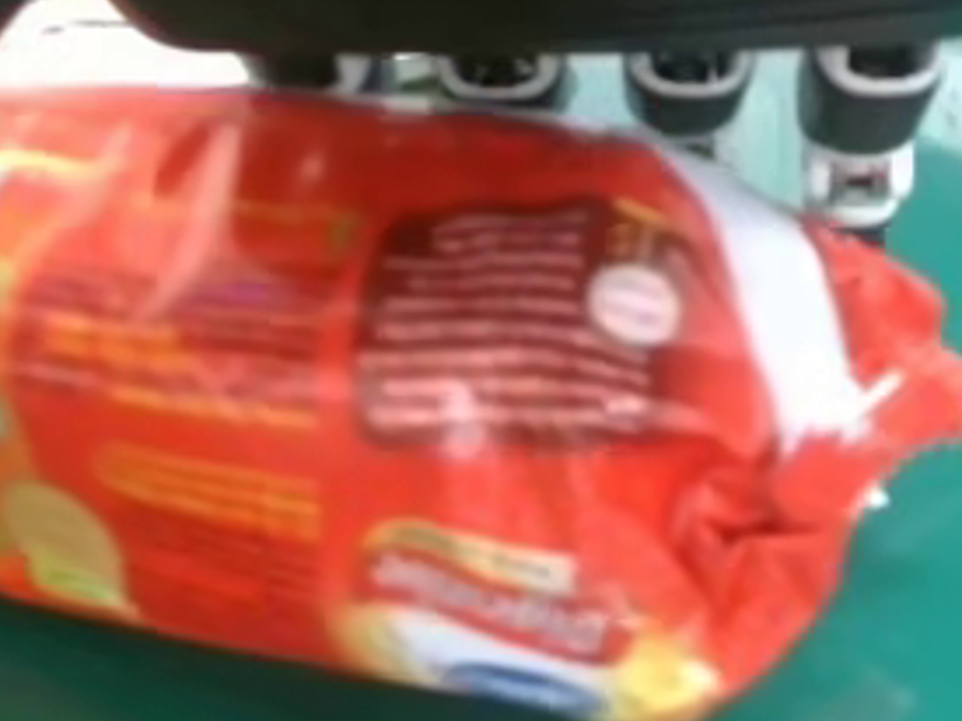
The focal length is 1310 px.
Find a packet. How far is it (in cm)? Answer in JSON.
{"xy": [292, 379], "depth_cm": 11.4}
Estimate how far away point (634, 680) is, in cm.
11.1
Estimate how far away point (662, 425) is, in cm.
10.9
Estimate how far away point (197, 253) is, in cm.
12.0
